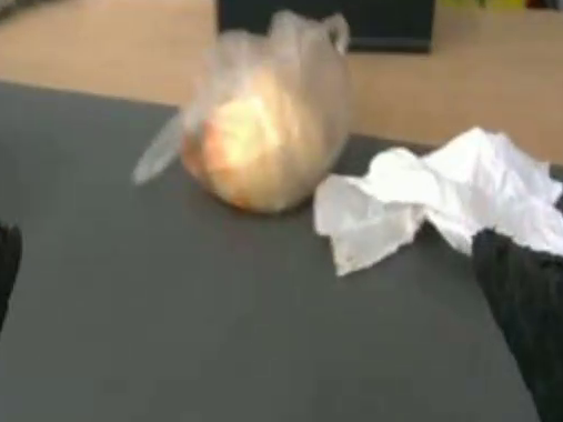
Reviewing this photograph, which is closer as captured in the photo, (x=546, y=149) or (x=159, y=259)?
(x=159, y=259)

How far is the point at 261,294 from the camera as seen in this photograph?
0.884ft

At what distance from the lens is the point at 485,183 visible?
0.979ft

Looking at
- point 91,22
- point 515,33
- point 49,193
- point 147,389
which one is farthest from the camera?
point 91,22

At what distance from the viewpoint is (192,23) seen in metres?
0.623

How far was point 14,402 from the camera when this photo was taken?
0.716ft

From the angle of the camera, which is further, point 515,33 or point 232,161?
point 515,33

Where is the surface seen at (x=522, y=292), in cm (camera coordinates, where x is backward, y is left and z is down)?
(-11.0, -4.5, 1.2)

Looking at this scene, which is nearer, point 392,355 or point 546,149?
point 392,355

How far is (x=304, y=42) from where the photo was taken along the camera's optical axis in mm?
330

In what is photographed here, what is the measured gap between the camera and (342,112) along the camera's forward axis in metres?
0.339

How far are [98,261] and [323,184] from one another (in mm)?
130

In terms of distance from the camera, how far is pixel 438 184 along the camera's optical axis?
0.292 meters

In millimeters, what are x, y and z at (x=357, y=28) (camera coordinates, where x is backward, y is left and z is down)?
(-518, -67, -125)

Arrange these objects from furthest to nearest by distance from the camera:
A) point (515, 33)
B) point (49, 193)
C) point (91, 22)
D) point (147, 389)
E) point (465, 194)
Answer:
point (91, 22) > point (515, 33) > point (49, 193) > point (465, 194) > point (147, 389)

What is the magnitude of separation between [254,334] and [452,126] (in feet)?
0.732

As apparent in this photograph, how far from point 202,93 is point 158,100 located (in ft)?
0.433

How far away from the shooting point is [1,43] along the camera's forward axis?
2.045 feet

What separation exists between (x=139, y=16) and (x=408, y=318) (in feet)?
1.695

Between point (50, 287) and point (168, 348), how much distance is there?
3.25 inches

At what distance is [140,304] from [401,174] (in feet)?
0.479

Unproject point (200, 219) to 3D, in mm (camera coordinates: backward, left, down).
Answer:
(-319, 49, 4)

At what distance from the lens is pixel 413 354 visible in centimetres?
24.3
